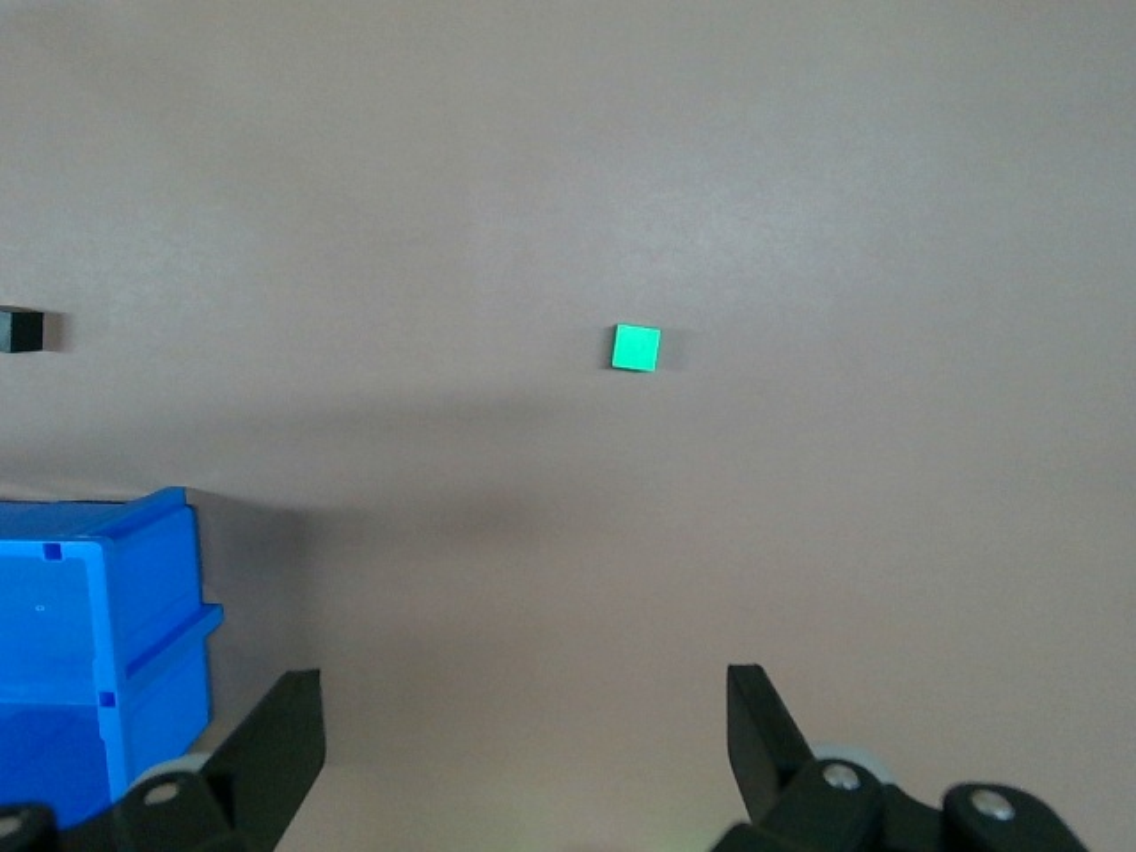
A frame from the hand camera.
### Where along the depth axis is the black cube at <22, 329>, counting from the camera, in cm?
about 58.3 cm

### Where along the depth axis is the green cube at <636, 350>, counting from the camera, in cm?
about 56.6 cm

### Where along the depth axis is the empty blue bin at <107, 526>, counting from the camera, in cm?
about 53.2 cm

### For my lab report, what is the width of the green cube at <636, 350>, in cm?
about 4.1 cm

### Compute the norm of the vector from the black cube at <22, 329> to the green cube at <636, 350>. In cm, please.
about 52.5 cm

